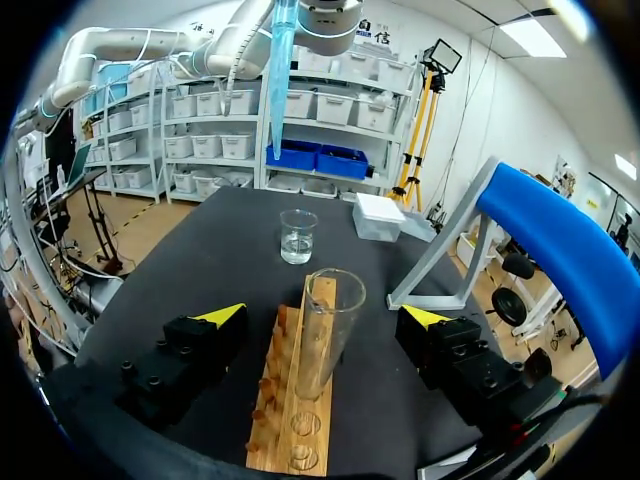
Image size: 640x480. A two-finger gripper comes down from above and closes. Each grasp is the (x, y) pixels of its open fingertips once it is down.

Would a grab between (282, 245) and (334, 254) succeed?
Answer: No

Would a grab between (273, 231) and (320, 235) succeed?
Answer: Yes

